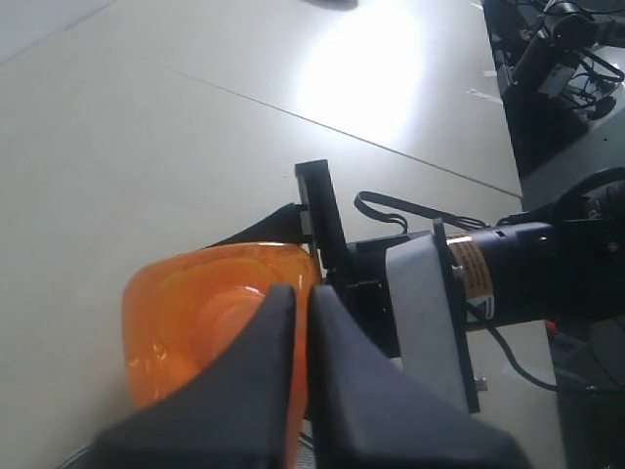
Out of the spot at pixel (445, 24) and the spot at pixel (582, 261), which one is the farther away? The spot at pixel (445, 24)
For the spot at pixel (208, 49) and the spot at pixel (558, 443), how much farther from the camera is the first? Roughly is fine. Approx. 13 in
Is the spot at pixel (334, 419) nearer to the camera than the spot at pixel (566, 439), or the other way round? The spot at pixel (334, 419)
How far is the spot at pixel (363, 94) from where the picture was taken? Roughly is fine. Approx. 30 in
How far apart, point to point, are the spot at pixel (558, 443) and the spot at pixel (334, 419)? Roughly is fine. Approx. 18 in
